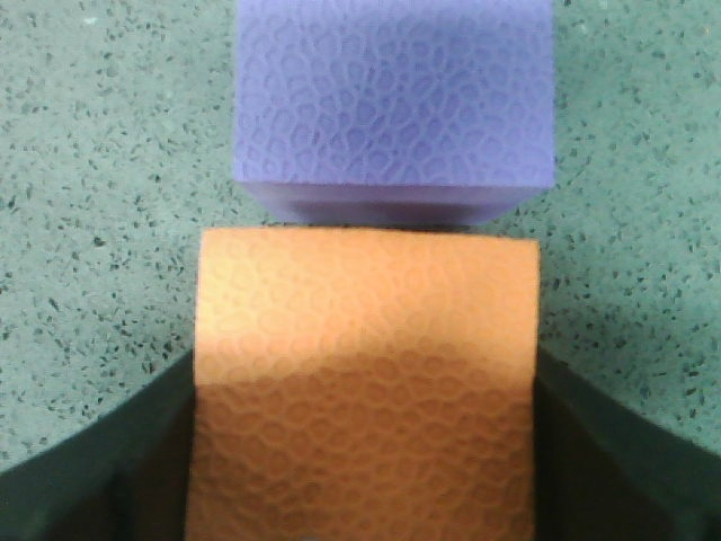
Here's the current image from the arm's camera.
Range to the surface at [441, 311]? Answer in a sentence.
The depth is 9.5 cm.
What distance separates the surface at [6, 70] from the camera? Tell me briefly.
Roughly 16.7 cm.
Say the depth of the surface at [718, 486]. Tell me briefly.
Roughly 6.4 cm from the viewpoint.
